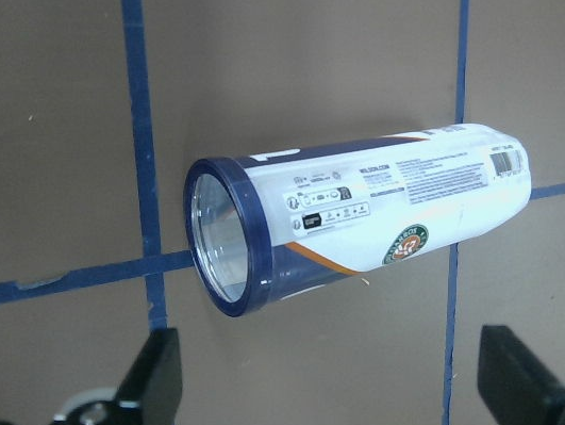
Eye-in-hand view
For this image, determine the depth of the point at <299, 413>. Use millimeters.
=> The range from the camera to the point at <299, 413> is 335 millimeters.
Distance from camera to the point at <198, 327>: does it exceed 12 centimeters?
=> yes
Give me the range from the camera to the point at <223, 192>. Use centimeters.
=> The camera sees the point at <223, 192> at a depth of 24.5 centimeters.
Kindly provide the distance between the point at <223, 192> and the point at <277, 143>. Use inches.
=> The distance from the point at <223, 192> to the point at <277, 143> is 2.5 inches.
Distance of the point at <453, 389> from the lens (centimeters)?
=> From where the picture was taken, the point at <453, 389> is about 42.2 centimeters away.
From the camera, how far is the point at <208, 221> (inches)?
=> The point at <208, 221> is at a depth of 10.2 inches.
